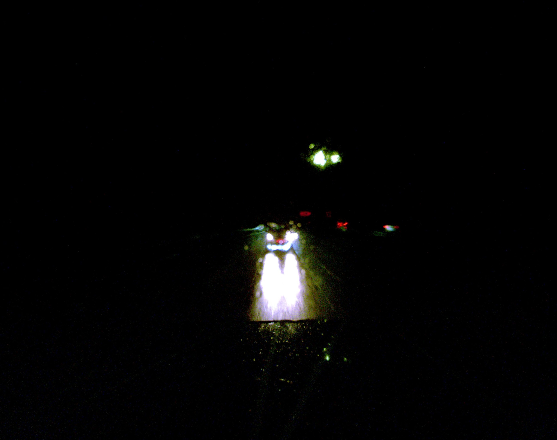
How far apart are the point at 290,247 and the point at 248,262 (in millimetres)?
4089

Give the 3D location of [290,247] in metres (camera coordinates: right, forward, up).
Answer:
(0.65, 11.98, -1.57)

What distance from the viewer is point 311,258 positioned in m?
8.62

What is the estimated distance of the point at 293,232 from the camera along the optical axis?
1229 centimetres

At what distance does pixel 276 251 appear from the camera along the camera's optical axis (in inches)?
432

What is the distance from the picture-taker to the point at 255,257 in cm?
937

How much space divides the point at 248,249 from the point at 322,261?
17.0 ft

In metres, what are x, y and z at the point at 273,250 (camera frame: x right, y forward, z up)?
(-0.33, 11.06, -1.61)

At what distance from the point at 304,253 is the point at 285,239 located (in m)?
1.88

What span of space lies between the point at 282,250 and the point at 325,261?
3.47m

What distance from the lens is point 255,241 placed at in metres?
16.8

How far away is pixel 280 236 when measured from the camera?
11.8m

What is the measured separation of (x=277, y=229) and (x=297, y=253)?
7.41 feet

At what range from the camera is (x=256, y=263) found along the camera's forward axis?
316 inches

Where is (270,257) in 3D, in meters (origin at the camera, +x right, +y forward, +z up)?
(-0.52, 10.93, -1.96)

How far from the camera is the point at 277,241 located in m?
11.1

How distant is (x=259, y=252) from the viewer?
1085 cm

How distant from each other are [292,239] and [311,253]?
222 cm
